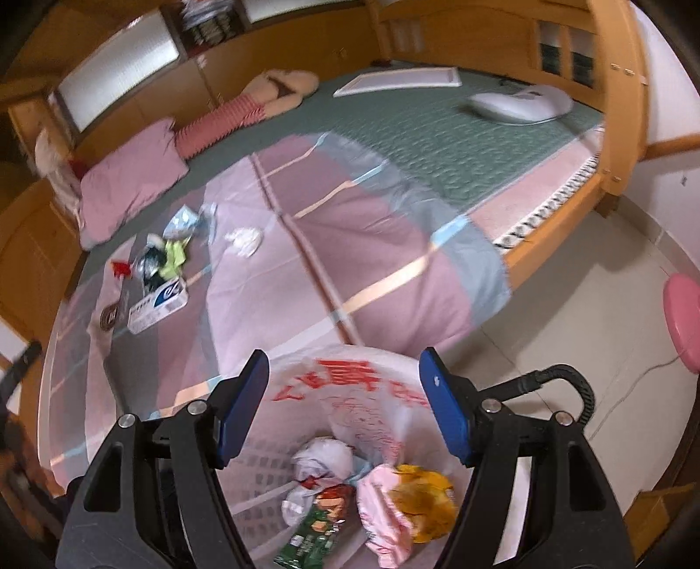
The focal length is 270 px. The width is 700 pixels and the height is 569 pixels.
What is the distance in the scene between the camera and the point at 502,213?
322mm

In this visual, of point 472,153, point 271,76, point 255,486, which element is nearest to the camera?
point 255,486

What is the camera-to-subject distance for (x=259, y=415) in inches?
8.75

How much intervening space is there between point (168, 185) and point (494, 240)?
980 millimetres

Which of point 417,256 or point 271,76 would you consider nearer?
point 417,256

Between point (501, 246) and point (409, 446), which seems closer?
point (409, 446)

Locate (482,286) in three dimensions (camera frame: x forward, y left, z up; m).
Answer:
(0.289, -0.160, -0.003)

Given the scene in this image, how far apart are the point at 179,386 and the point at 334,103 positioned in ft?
3.151

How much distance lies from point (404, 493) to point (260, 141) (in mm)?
911

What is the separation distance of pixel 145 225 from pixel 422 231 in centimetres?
78.4

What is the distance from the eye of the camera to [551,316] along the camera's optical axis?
53.8 centimetres

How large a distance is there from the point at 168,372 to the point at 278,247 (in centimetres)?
23.6

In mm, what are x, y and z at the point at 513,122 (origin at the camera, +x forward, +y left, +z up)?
(448, -384, 373)

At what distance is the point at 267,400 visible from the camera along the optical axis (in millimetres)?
220

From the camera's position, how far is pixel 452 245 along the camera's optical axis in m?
0.297

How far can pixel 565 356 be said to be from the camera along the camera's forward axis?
471 mm

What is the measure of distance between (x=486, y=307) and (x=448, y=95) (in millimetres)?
737

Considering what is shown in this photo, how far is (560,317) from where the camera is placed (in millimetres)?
528

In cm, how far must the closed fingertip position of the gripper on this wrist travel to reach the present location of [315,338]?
15.1

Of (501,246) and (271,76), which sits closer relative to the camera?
(501,246)

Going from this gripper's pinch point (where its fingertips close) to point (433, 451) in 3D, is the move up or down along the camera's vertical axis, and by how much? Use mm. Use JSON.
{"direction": "down", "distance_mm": 117}

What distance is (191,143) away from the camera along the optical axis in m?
0.876

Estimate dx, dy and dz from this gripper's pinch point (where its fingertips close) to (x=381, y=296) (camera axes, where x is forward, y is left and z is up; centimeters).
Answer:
(15.6, -3.6, 2.4)

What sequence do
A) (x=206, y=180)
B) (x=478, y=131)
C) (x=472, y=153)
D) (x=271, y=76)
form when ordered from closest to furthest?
(x=472, y=153), (x=478, y=131), (x=206, y=180), (x=271, y=76)

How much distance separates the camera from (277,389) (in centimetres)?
21.6

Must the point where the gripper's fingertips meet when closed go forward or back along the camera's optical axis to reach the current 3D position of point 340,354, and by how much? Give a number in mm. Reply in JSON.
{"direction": "forward", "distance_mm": 64}

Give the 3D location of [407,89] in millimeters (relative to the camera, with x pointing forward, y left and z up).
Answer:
(770, -221, 706)
